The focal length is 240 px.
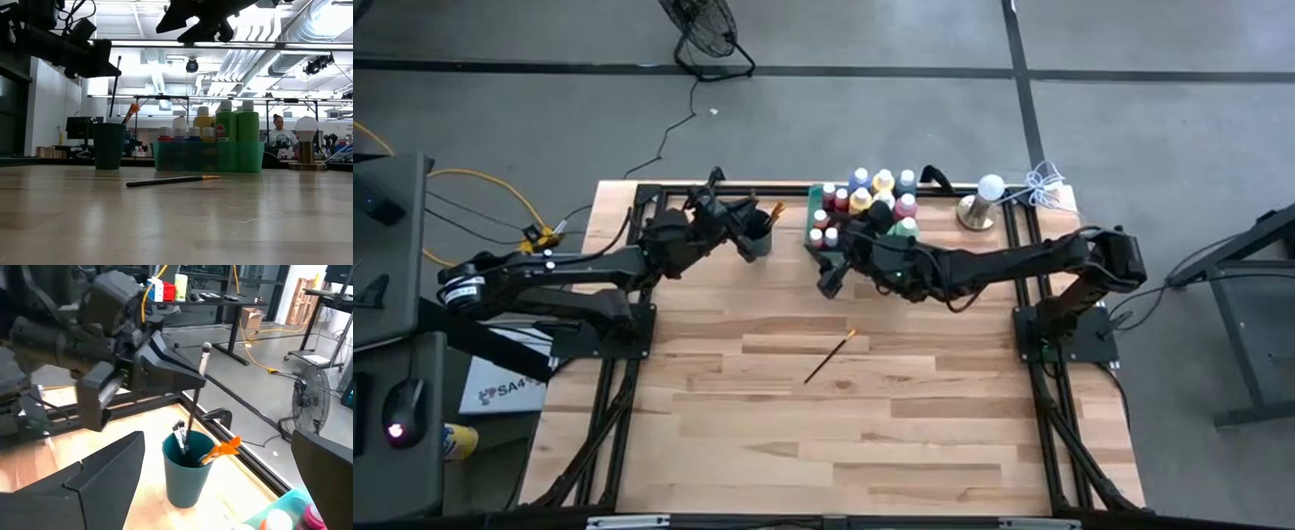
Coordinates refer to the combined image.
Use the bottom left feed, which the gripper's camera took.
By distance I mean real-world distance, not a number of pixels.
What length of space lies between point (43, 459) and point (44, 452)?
0.053 feet

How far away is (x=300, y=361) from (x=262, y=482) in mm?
3420

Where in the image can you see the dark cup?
[188,467]

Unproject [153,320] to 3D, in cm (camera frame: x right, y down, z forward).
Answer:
(-2.8, -9.5, 29.9)

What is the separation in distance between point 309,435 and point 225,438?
1.456 ft

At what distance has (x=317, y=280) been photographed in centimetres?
295.1

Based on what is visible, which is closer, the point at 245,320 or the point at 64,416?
the point at 64,416

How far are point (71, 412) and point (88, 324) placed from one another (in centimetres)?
36.6

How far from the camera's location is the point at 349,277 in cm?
245.0

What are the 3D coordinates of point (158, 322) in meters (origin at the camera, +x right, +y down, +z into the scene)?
(-0.022, -0.095, 0.305)

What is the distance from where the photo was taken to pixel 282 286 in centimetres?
454.7

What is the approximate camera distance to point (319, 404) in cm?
163.0

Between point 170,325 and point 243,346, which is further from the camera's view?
point 170,325

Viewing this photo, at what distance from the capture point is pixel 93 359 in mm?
238

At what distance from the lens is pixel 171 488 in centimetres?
36.4

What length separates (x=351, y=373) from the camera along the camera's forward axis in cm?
246.9

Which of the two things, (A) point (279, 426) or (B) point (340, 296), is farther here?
(B) point (340, 296)

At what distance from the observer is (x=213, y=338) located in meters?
3.851

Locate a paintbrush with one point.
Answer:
[195,405]
